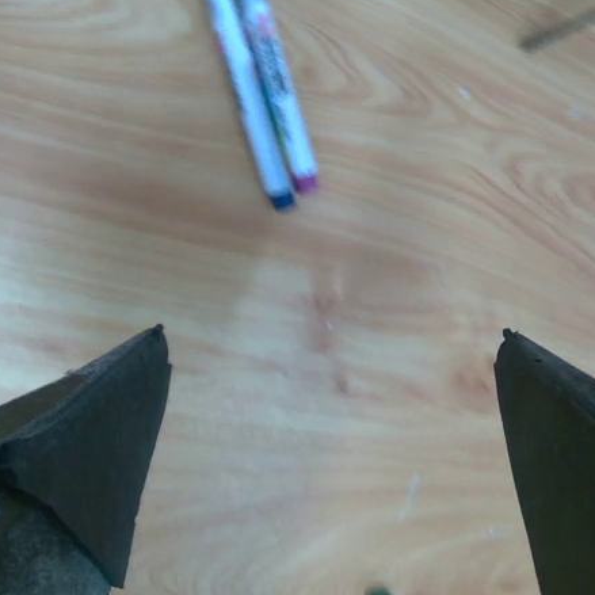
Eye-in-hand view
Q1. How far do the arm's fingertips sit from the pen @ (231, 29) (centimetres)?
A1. around 13.0cm

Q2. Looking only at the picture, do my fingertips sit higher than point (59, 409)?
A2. yes

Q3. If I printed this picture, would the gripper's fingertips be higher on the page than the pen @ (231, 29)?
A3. no

